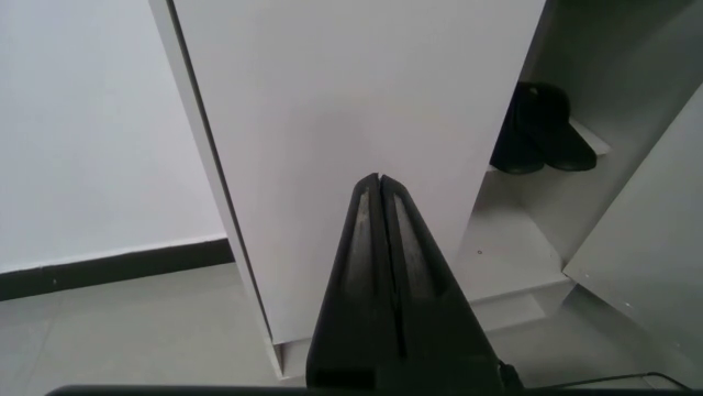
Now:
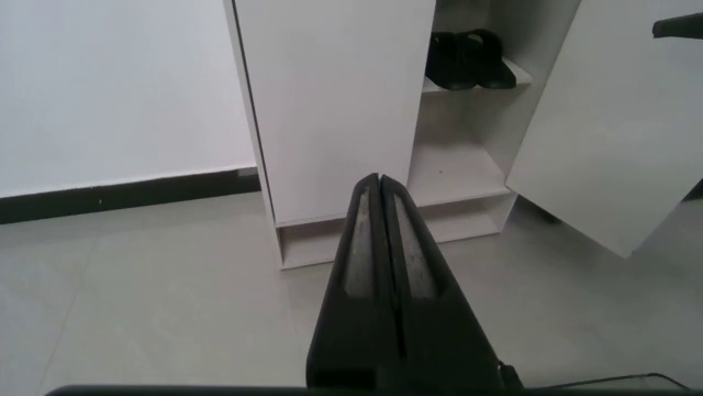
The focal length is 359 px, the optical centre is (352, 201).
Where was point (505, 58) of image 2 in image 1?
[573, 120]
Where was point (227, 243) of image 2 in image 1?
[212, 339]
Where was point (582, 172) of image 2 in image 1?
[683, 280]
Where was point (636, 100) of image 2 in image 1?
out of view
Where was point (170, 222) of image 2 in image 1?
[142, 308]
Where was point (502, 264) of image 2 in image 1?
[554, 365]
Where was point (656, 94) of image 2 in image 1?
out of view
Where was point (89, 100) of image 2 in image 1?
[27, 171]
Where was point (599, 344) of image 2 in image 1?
out of view
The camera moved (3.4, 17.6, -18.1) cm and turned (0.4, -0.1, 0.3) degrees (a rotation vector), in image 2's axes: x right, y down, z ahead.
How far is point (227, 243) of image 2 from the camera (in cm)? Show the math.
Match in image 1: (212, 339)
Lens distortion: small
With the camera's turn undone = (212, 339) rotated by (-0.4, 0.1, -0.3) degrees = (213, 343)
Shift in y = 343 - 243 = 100 px
Pixels from centre = 343 - 201 = 142 px
Depth = (focal length * move down - pixels from centre * move ahead) / shift = (359 * 17.6 - 142 * (-18.1)) / 100 = (6318.4 - (-2570.2)) / 100 = 8888.6 / 100 = 88.9 cm
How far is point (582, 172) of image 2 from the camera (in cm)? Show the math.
Match in image 1: (683, 280)
Lens distortion: small
With the camera's turn undone = (683, 280) rotated by (-0.4, 0.1, -0.3) degrees = (685, 281)
Shift in y = 281 - 172 = 109 px
Pixels from centre = 281 - 201 = 80 px
Depth = (focal length * move down - pixels from centre * move ahead) / shift = (359 * 17.6 - 80 * (-18.1)) / 109 = (6318.4 - (-1448)) / 109 = 7766.4 / 109 = 71.3 cm
